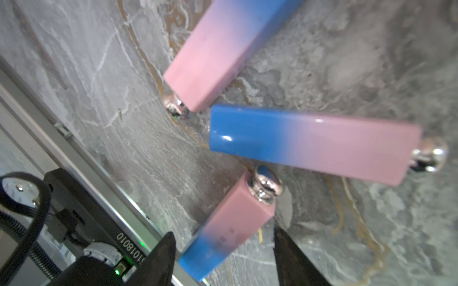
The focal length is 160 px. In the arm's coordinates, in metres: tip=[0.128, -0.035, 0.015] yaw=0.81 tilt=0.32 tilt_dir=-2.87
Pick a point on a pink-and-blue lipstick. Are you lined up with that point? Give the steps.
Pink-and-blue lipstick: at (235, 212)
Going straight down, the gripper lands at: (225, 236)
Gap right in the image: about 0.008 m
Gap up in the image: about 0.025 m
Image right, in the arm's axes = (cos(yaw), sin(yaw)) = (cos(0.81), sin(0.81)) = (0.689, 0.724)
Image up, in the arm's axes = (-sin(yaw), cos(yaw)) = (-0.724, 0.689)
Move = gap right * image right + gap up * image up = 0.008 * (0.689, 0.724) + 0.025 * (-0.724, 0.689) = (-0.013, 0.023) m
Goal = tip + move = (0.128, -0.035) + (-0.013, 0.023) = (0.115, -0.012) m
Distance to move = sqrt((-0.013)^2 + 0.023^2) = 0.026 m
Lined up (within 0.02 m)? 0.026 >= 0.02, so no
